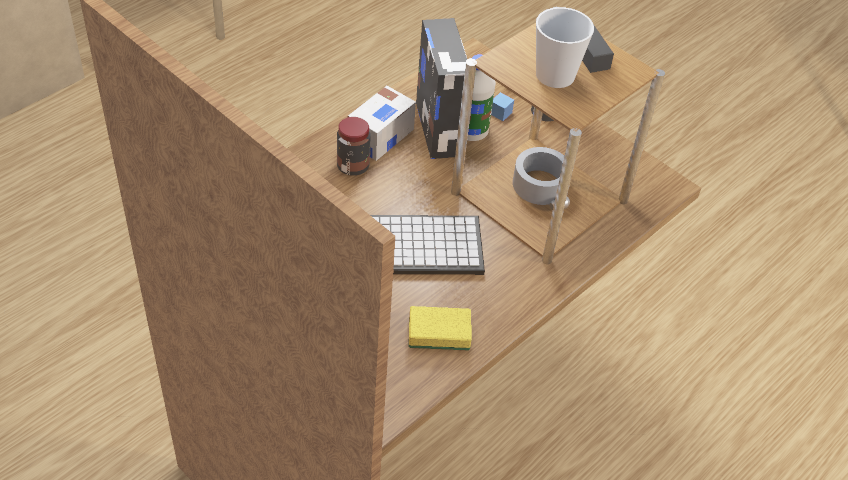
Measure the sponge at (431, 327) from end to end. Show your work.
Real size: about 9.9 cm
Opposite edges: (409, 326), (470, 329)
Size in the image = sqrt((470 - 409)^2 + (329 - 326)^2) = 61 px
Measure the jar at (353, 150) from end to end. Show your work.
Real size: about 10.9 cm
Opposite edges: (353, 117), (353, 175)
Size in the image = 175 - 117 = 58 px
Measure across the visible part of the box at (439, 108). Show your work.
Real size: about 25.9 cm
Opposite edges: (436, 158), (446, 19)
Size in the image = sqrt((446 - 436)^2 + (158 - 19)^2) = 139 px
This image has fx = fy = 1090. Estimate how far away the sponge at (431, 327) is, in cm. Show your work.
Depth = focal length * real size / size in the image = 1090 * 9.9 / 61 = 176.9 cm
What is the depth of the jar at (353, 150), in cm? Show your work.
Depth = focal length * real size / size in the image = 1090 * 10.9 / 58 = 204.8 cm
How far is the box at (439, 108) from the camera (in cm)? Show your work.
Depth = focal length * real size / size in the image = 1090 * 25.9 / 139 = 203.1 cm
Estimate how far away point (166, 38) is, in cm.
349.4
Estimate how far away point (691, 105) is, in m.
3.435
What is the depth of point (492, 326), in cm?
181.0
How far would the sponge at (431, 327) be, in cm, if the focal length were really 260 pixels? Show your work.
Depth = focal length * real size / size in the image = 260 * 9.9 / 61 = 42.2 cm
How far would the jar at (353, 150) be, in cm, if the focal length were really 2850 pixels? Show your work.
Depth = focal length * real size / size in the image = 2850 * 10.9 / 58 = 535.6 cm
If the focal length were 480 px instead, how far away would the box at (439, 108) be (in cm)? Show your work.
Depth = focal length * real size / size in the image = 480 * 25.9 / 139 = 89.4 cm
